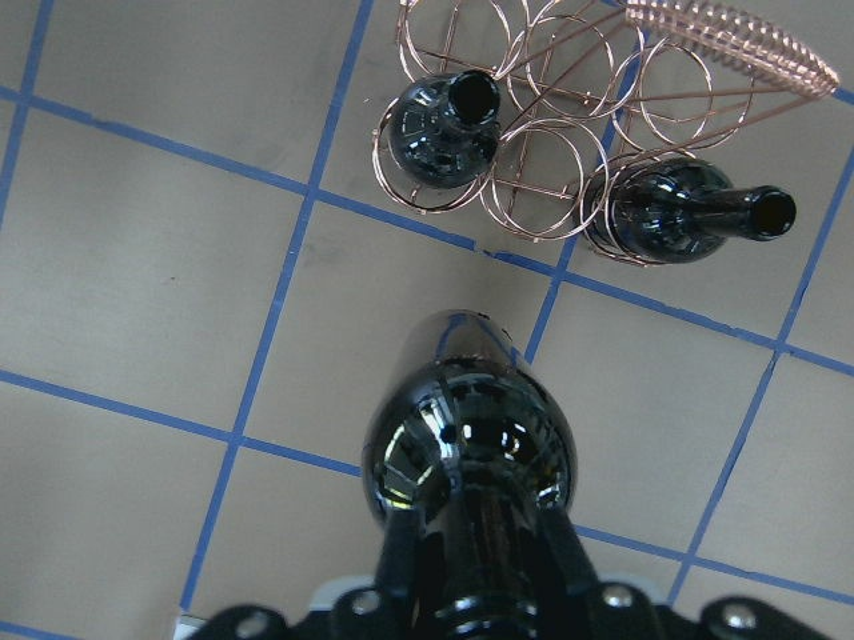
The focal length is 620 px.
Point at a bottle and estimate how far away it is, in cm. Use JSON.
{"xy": [446, 103], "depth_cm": 29.7}
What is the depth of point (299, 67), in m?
0.523
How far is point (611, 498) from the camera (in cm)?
62.3
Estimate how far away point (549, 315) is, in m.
0.582
